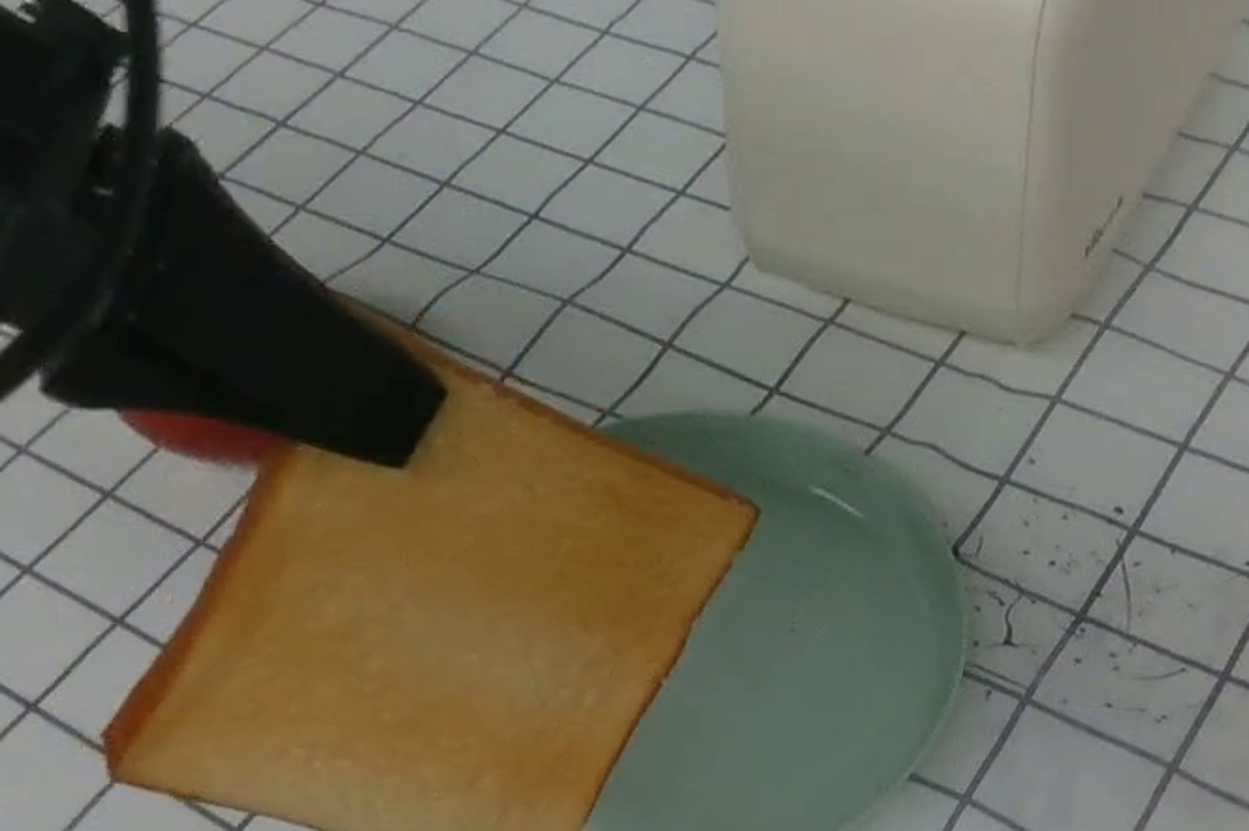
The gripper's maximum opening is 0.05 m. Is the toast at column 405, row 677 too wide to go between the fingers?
Yes.
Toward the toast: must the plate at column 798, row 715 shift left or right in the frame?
Left.
